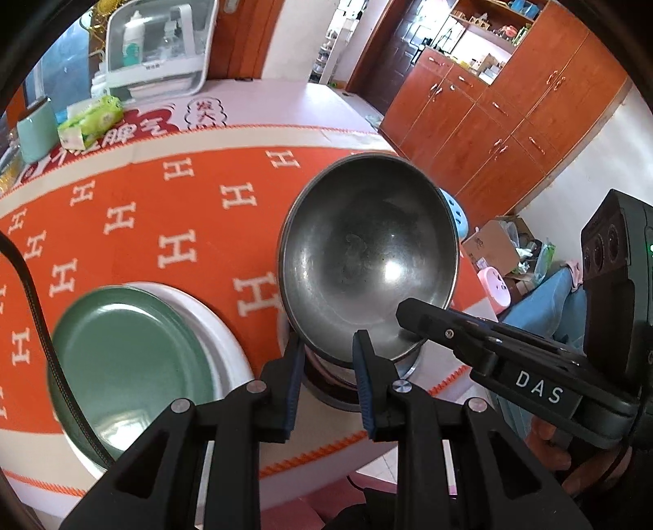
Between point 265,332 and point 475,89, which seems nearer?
point 265,332

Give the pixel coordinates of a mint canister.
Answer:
[37,126]

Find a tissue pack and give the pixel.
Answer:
[90,122]

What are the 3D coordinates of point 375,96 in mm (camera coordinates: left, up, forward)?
(-631, 2231, 2491)

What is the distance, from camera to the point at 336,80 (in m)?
2.57

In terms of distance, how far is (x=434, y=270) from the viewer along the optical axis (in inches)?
5.87

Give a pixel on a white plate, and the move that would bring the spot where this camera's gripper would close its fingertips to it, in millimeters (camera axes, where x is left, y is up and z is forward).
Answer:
(229, 347), offset (88, -30, 83)

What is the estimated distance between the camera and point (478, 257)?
137.8 centimetres

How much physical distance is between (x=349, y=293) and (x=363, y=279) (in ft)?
0.04

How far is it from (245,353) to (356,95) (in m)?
3.51

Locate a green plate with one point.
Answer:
(127,363)

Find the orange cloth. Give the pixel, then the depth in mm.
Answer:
(135,212), 255 mm

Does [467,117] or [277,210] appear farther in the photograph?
[467,117]

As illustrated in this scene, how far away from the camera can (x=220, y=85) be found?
18.99 inches

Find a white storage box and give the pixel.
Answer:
(159, 49)

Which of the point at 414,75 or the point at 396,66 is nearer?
the point at 414,75

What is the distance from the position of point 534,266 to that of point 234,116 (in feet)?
5.52

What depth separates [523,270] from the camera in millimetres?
1162

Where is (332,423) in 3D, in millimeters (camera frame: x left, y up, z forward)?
(-8, -149, 224)

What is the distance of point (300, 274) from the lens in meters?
0.13

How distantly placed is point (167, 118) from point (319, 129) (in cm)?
32.8

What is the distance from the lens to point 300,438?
0.21 m

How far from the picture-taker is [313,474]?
0.19 m
